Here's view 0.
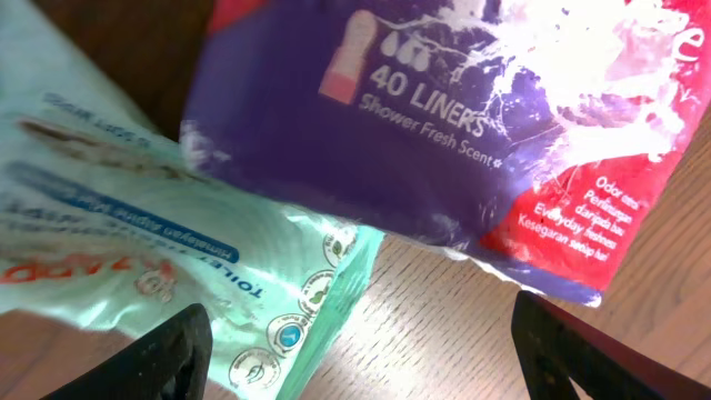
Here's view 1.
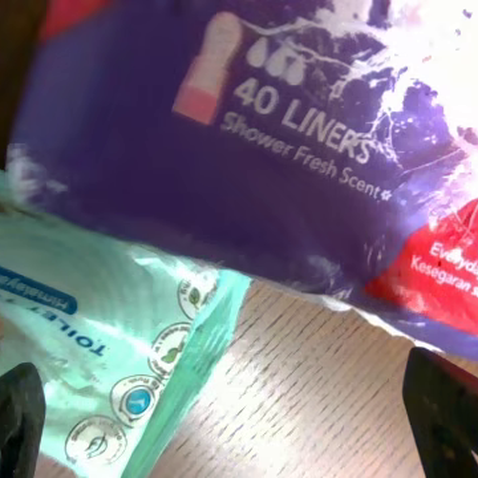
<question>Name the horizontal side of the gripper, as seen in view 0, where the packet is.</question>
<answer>right</answer>
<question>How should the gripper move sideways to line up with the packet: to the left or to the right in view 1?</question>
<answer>right</answer>
